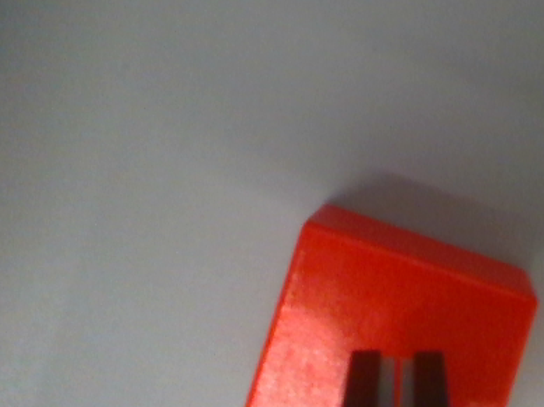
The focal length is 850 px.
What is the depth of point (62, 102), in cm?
17.7
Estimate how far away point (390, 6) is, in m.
0.173
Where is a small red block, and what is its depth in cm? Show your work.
Location: (371, 284)
Endpoints: (277, 307), (511, 381)
Apparent size = √((511 - 277)² + (381 - 307)²) = 245 px
Actual size ≈ 4.4 cm
Distance from the camera = focal length · actual size / apparent size = 850 · 4.4 / 245 = 15.3 cm
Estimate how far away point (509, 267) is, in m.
0.170
